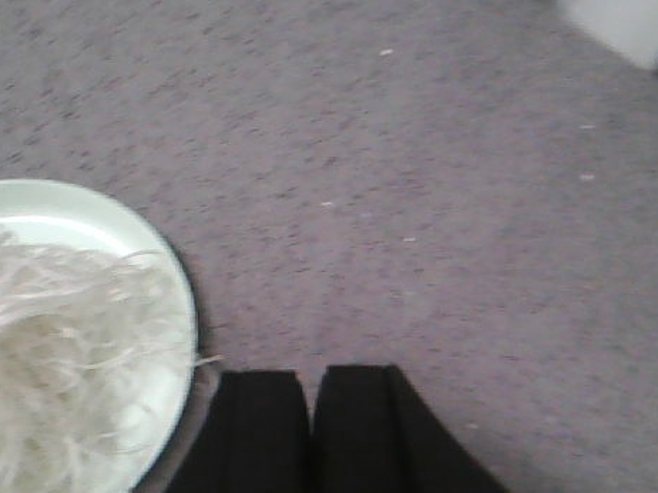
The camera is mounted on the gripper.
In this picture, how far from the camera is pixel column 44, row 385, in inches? Depth: 13.2 inches.
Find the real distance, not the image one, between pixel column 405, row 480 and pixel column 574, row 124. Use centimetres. 40.4 centimetres or so.
